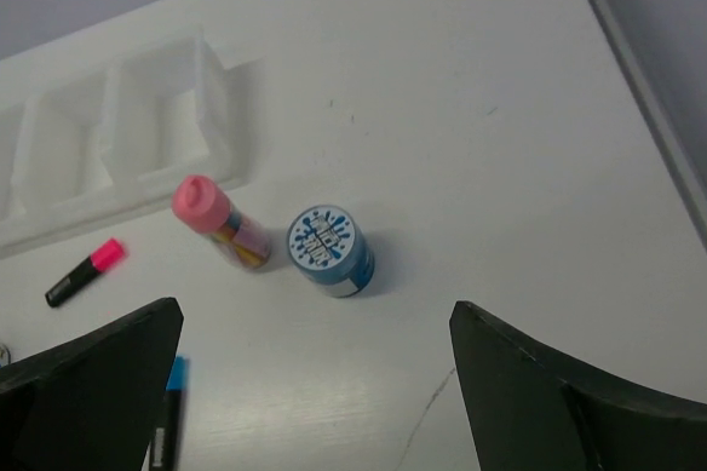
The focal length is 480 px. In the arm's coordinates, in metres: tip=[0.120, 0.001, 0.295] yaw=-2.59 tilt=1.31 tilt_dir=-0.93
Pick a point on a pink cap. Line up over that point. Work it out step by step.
Pink cap: at (201, 204)
Where the gripper would land: (431, 407)
Error right in the picture ≈ -0.154 m
Error up in the picture ≈ 0.146 m
Picture right, in the arm's axes = (cos(yaw), sin(yaw)) = (cos(-2.59), sin(-2.59)) = (-0.852, -0.524)
Picture up, in the arm's axes = (-sin(yaw), cos(yaw)) = (0.524, -0.852)
Move = error right * picture right + error up * picture up = -0.154 * (-0.852, -0.524) + 0.146 * (0.524, -0.852) = (0.208, -0.044) m
Target = tip + move = (0.120, 0.001) + (0.208, -0.044) = (0.328, -0.043) m
Distance to move = sqrt(0.208^2 + (-0.044)^2) = 0.213 m
Lined up to begin with (within 0.02 m)? 0.213 >= 0.02, so no
